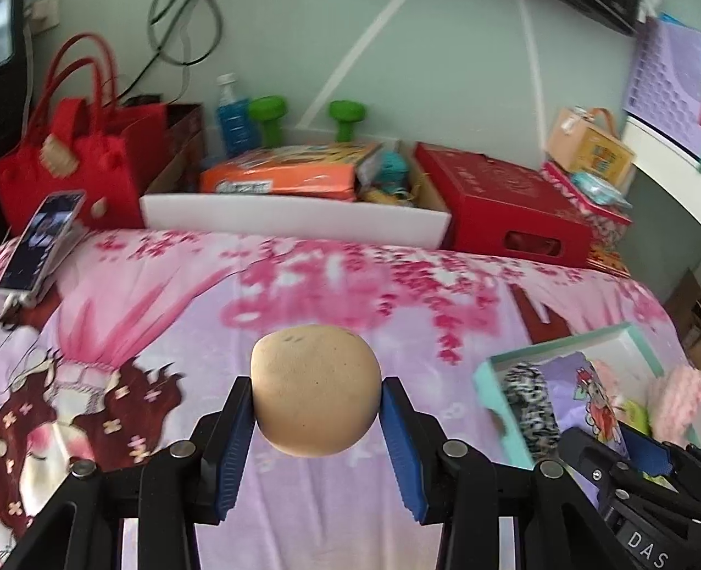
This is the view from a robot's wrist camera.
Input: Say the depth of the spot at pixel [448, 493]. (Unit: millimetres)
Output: 64 mm or so.
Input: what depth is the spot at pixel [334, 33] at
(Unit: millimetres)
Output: I'd say 505 mm.
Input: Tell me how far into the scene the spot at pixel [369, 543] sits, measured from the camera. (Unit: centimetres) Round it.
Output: Somewhere near 17 cm.
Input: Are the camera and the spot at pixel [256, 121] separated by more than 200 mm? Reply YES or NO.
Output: YES
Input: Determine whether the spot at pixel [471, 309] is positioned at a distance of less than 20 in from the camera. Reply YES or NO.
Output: YES
